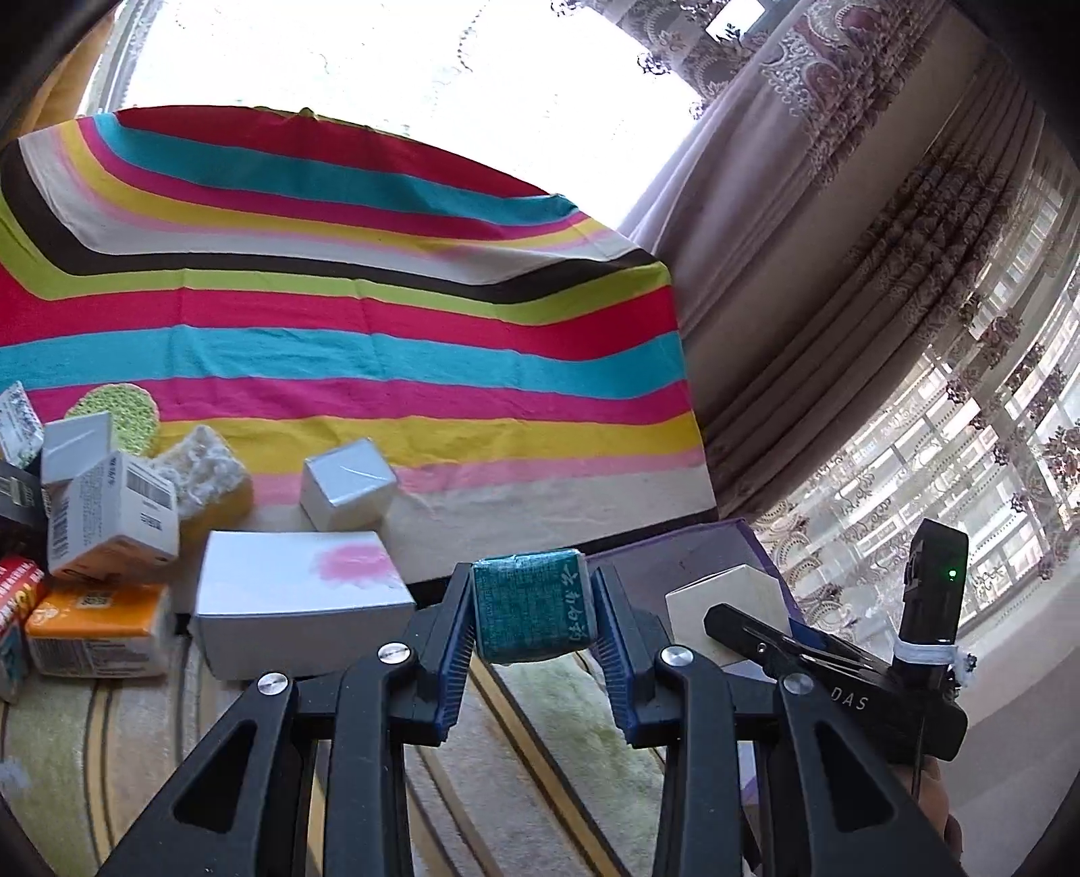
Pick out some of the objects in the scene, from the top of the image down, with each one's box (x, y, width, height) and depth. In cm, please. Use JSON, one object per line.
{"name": "striped cloth", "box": [0, 107, 713, 475], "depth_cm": 33.5}
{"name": "white box", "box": [300, 438, 98, 94], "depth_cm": 19.8}
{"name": "white box", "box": [192, 531, 223, 150], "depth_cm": 12.9}

